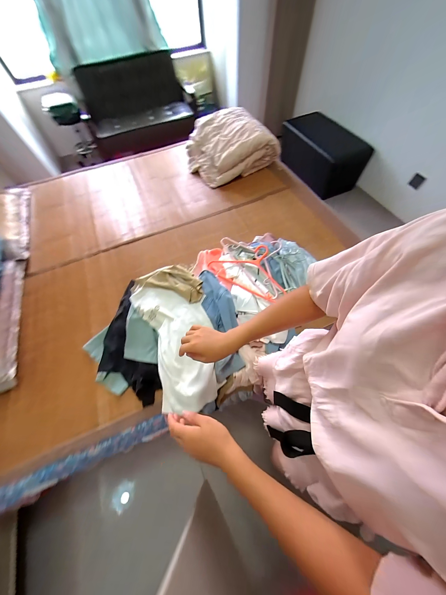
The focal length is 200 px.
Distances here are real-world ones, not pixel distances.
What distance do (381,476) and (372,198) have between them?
2.459m

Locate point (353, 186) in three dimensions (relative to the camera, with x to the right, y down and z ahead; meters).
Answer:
(1.297, -1.099, 1.984)

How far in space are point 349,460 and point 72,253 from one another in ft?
4.580

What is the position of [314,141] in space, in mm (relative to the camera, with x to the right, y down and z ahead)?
(735, -1257, 1608)

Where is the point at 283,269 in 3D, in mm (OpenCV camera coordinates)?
(266, -124, 881)

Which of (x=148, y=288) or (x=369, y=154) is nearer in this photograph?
(x=148, y=288)

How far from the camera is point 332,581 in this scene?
21.7 centimetres

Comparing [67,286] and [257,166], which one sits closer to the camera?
[67,286]

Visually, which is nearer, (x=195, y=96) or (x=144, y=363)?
(x=144, y=363)

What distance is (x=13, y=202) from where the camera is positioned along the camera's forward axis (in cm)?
118.3

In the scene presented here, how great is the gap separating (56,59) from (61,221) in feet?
4.681

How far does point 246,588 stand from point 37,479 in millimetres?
827

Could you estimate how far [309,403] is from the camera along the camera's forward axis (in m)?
0.371

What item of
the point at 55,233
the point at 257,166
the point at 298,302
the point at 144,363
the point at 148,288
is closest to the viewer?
the point at 298,302

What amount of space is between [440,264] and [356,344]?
103mm

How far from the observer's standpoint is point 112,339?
0.821 metres

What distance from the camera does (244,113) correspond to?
4.381 feet

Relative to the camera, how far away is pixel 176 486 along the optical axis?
107.5cm

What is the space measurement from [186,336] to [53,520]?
4.198 feet

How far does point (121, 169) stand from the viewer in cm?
138.5

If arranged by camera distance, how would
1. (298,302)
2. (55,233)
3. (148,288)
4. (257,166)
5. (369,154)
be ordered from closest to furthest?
(298,302) < (148,288) < (55,233) < (257,166) < (369,154)

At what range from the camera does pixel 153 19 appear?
50.41 inches

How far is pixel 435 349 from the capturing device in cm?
16.9
